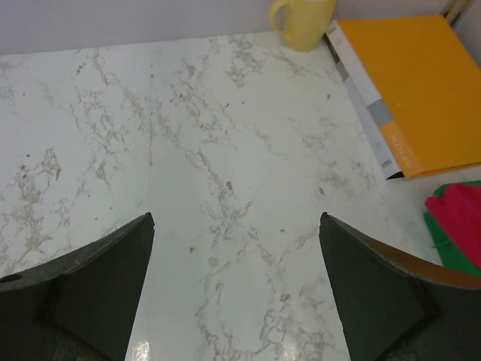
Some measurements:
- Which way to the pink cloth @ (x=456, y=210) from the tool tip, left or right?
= right
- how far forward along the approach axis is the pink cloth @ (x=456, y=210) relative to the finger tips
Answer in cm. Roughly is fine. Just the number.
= 9
